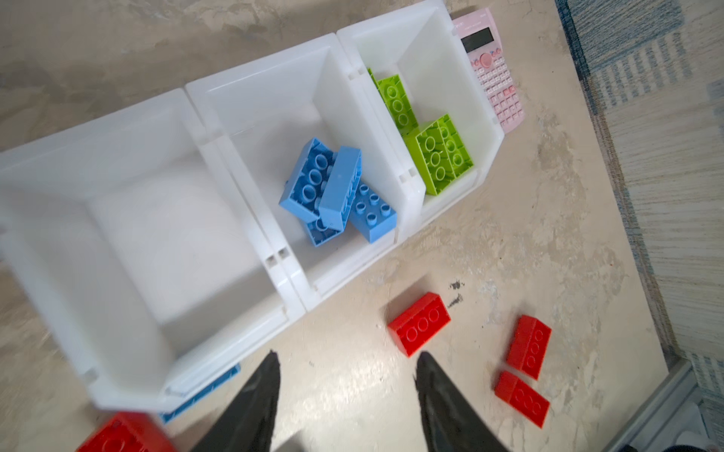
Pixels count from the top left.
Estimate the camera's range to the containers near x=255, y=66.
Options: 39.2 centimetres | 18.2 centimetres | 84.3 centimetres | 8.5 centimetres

18.2 centimetres

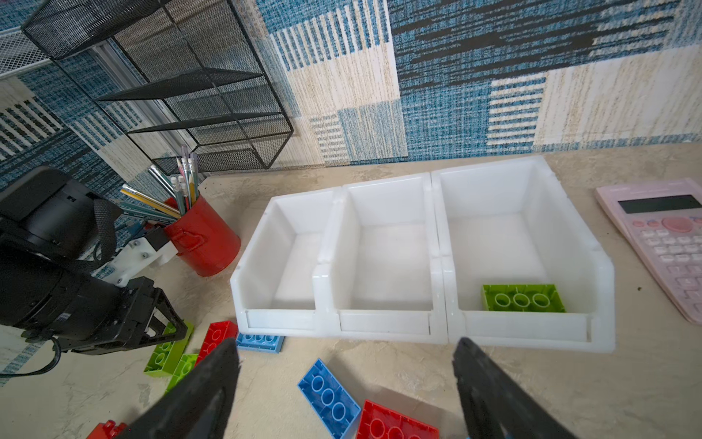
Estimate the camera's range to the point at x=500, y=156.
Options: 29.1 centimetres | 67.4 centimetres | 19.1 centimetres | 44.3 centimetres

44.3 centimetres

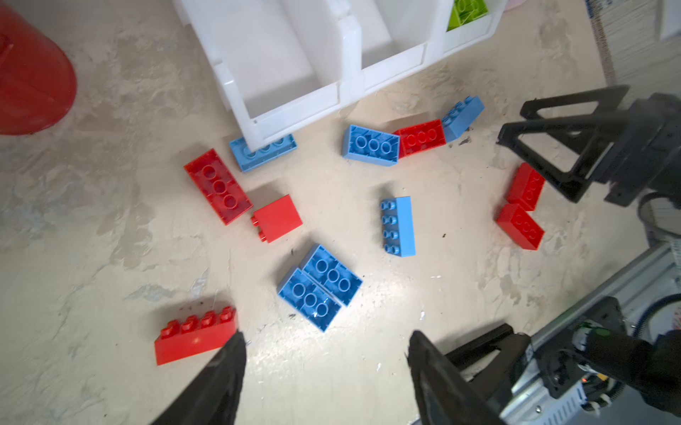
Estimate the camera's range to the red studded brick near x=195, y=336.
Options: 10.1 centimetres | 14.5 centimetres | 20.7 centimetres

20.7 centimetres

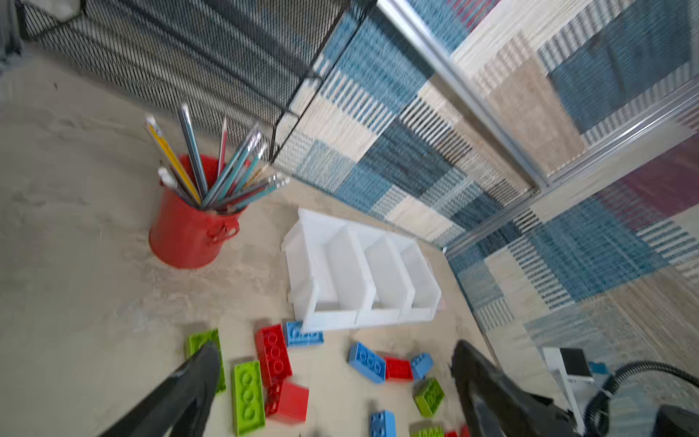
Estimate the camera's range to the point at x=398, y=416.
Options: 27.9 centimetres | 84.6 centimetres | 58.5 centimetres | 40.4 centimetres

40.4 centimetres

